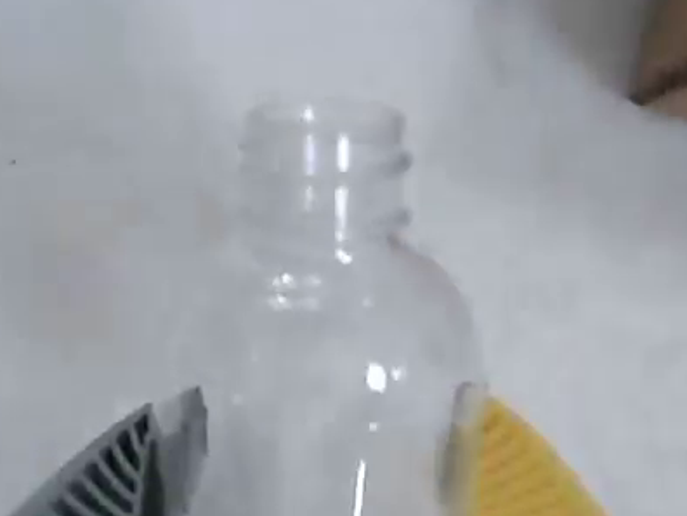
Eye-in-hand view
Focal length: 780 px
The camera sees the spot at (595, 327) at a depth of 0.180 m.
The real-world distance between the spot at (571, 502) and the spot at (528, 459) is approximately 0.013 m.
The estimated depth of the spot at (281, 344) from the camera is 0.124 m.
